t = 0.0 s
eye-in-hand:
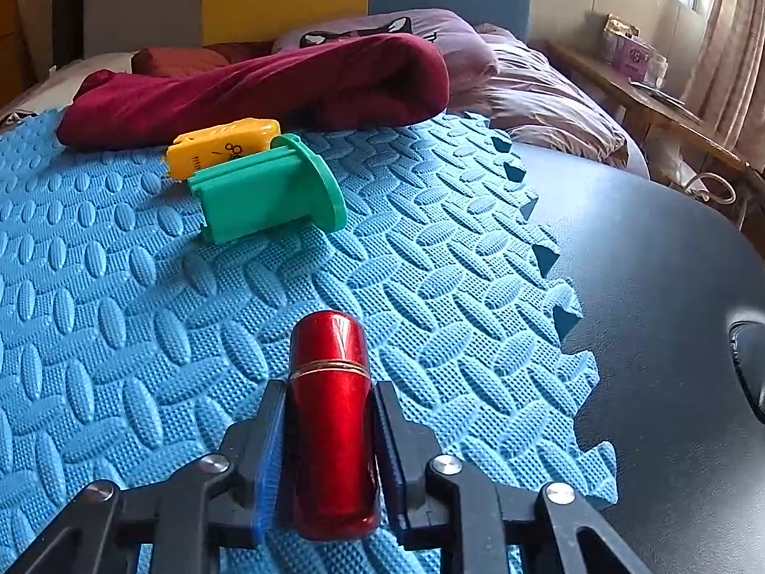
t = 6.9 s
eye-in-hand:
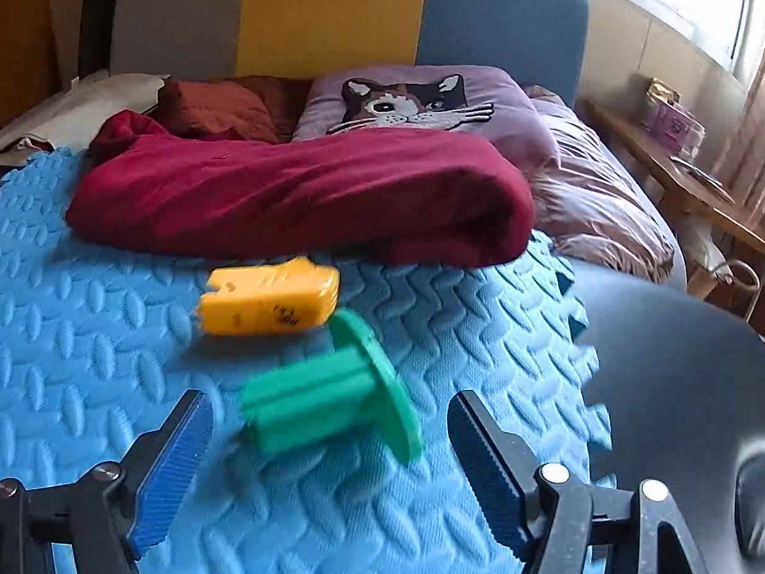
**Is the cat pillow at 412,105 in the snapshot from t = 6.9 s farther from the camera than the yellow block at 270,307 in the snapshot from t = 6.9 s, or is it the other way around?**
The cat pillow, I'd say.

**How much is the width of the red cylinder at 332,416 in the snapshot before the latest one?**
It's about 2.1 centimeters across.

